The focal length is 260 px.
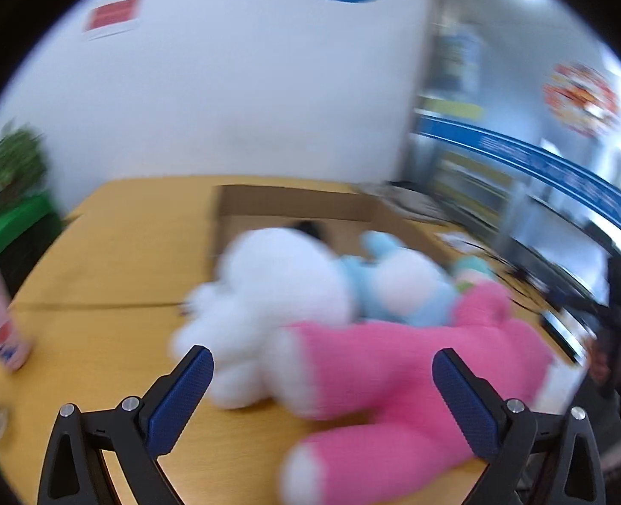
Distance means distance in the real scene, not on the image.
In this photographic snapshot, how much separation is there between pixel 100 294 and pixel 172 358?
19.0cm

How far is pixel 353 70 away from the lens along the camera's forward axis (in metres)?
0.945

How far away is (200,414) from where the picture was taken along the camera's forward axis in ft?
0.717

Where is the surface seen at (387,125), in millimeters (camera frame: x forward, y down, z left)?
(1142, -629, -371)

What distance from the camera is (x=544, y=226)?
2.008ft

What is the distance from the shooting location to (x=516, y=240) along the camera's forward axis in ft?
2.384

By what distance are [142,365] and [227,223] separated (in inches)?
15.29

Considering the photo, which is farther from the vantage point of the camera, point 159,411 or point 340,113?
point 340,113

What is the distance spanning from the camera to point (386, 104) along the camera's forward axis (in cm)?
108.0

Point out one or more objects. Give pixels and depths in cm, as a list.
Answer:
- wooden table (107, 273): 36.5 cm
- open cardboard box (286, 209): 65.6 cm

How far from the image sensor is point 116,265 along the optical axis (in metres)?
0.389

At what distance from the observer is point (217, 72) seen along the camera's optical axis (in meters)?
0.789

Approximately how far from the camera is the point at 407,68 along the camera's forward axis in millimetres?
997

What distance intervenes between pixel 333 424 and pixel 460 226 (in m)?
0.999

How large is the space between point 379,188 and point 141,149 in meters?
0.971

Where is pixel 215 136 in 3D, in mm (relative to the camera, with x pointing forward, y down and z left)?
(928, -467, 380)

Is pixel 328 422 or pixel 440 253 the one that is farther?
pixel 440 253

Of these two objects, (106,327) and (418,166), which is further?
(418,166)
